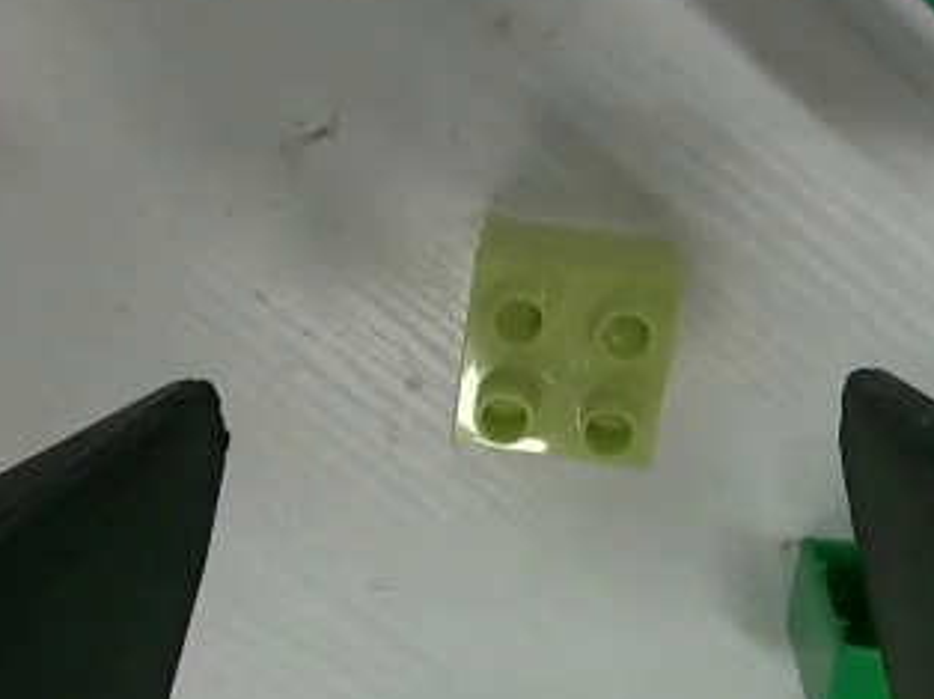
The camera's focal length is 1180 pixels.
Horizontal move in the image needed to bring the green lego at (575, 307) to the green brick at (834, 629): right.
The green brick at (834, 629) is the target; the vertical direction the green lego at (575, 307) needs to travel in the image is down.
